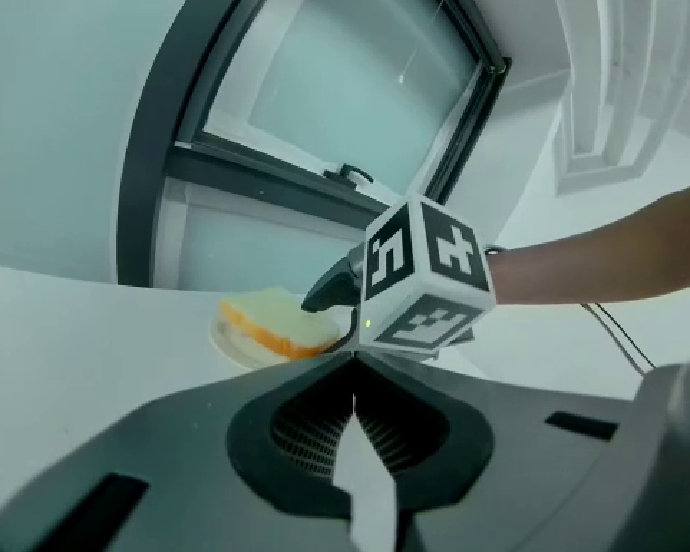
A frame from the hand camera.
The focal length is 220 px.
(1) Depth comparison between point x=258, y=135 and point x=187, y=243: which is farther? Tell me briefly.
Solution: Point x=187, y=243, I'd say.
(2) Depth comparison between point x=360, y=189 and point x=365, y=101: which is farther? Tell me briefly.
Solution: Point x=360, y=189, I'd say.
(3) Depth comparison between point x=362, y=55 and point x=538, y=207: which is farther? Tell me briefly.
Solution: Point x=538, y=207, I'd say.
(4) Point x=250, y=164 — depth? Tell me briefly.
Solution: Roughly 15.7 inches.
